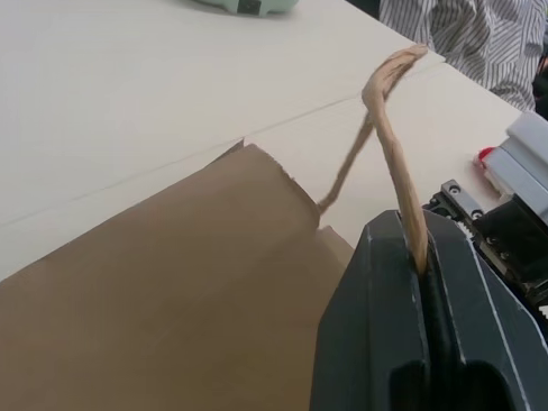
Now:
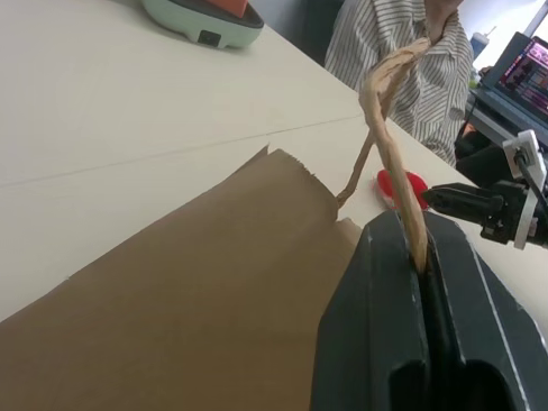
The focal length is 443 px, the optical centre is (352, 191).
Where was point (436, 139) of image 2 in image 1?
[511, 82]
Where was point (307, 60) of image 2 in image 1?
[358, 13]
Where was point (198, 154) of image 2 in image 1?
[240, 142]
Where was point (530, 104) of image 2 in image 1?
out of view
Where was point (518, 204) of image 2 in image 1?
moved
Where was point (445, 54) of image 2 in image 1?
out of view
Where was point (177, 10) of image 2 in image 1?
out of view
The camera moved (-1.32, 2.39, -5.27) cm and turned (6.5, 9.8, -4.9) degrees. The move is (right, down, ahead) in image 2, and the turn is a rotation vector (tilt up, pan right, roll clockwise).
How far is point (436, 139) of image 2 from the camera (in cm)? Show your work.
In image 1: (511, 82)
Lens distortion: small
With the camera's turn undone = (511, 82) rotated by (-6.5, -9.8, 4.9) degrees = (433, 148)
Disparity in y = 148 - 139 = 9 px, too small to triangulate
Depth ≈ 117.6 cm
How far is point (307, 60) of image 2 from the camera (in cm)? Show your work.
In image 1: (358, 13)
Lens distortion: small
With the camera's turn undone = (358, 13) rotated by (-6.5, -9.8, 4.9) degrees = (296, 66)
Disparity in x = 296 - 307 = -11 px
Pixels from centre = 296 - 352 = -56 px
Depth = (focal length * move right - pixels from centre * move ahead) / disparity = (443 * (-1.32) - (-56) * (-5.27)) / (-11) = (-584.76 - 295.12) / (-11) = -879.88 / (-11) = 80.0 cm
